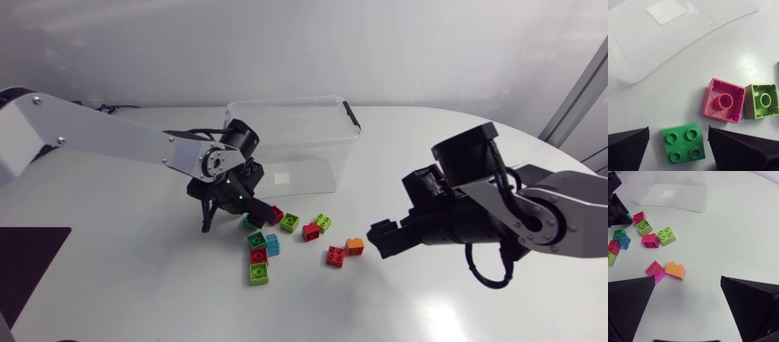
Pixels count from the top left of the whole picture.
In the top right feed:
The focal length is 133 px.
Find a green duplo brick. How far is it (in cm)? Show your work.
Location: (684, 143)
Opposite edges: (664, 148), (702, 140)
Size in pixels = √((702 - 664)² + (148 - 140)²) = 39 px
Real size ≈ 3.2 cm
Distance from the camera = focal length × real size / size in pixels = 133 × 3.2 / 39 = 10.9 cm
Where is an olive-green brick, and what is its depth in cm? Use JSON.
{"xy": [762, 101], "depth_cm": 11.1}
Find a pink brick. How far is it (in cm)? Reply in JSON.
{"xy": [724, 100], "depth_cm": 11.1}
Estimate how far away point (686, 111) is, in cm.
12.6
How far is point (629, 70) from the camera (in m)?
0.134
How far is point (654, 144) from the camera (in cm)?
12.2
